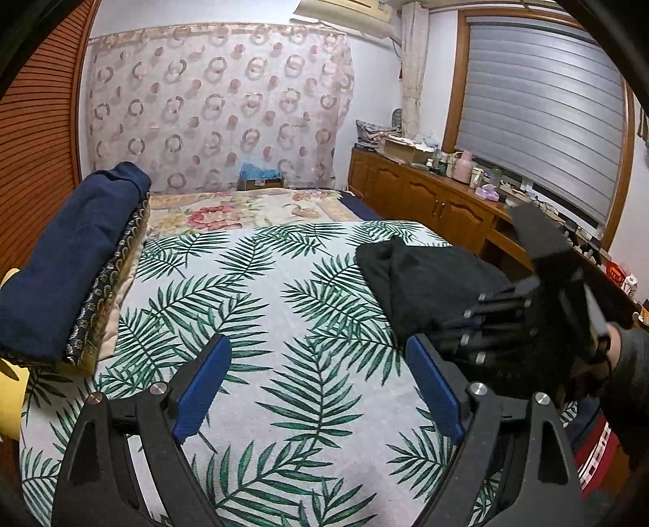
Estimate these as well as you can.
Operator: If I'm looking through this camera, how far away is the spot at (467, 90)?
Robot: approx. 135.6 centimeters
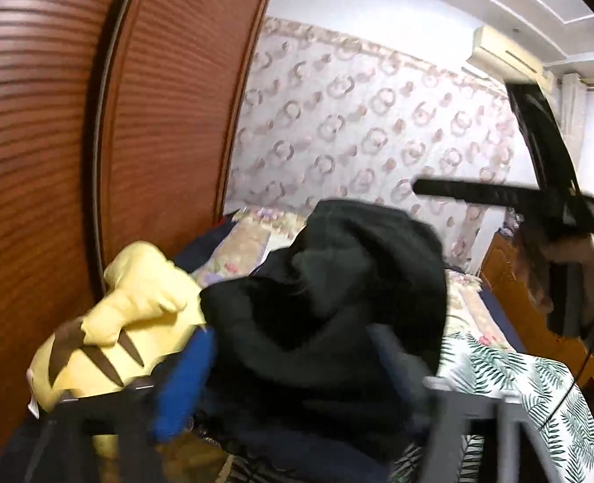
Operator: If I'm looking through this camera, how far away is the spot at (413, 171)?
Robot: approx. 188.8 centimeters
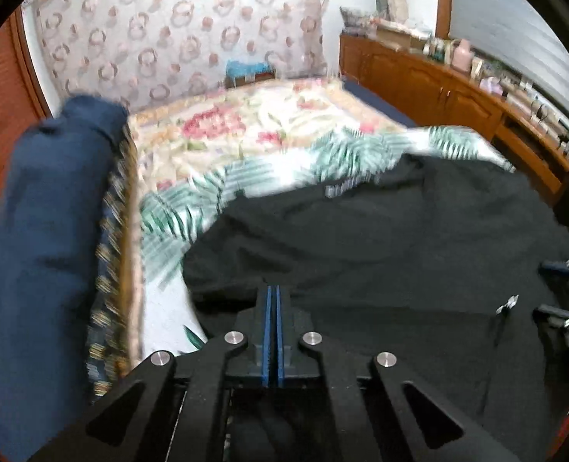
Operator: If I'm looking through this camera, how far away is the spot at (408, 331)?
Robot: approx. 13.2 centimeters
